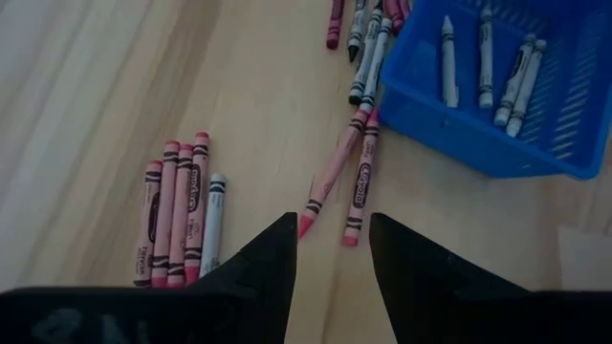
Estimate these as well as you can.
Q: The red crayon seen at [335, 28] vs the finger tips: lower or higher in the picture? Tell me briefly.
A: In the picture, the red crayon seen at [335, 28] appears higher than the finger tips.
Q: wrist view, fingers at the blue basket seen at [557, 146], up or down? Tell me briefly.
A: The answer is up.
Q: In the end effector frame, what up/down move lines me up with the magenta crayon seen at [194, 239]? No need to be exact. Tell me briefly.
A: I'd say 38 millimeters down.
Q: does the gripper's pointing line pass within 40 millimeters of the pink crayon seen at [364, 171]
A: Yes.
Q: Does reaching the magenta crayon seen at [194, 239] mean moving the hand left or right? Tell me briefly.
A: Left!
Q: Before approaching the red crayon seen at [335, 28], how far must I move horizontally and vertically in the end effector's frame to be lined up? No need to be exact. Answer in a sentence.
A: It's 9 millimeters right and 79 millimeters up in the gripper's frame.
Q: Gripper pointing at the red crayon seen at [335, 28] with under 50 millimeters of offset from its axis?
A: No.
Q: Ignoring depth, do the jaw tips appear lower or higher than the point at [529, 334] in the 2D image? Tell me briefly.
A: In the 2D image, the jaw tips appear higher than the point at [529, 334].
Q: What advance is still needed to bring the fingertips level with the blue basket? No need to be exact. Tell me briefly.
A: Estimated 70 millimeters.
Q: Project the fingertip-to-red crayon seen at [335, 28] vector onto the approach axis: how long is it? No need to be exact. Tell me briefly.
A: It's 148 millimeters.
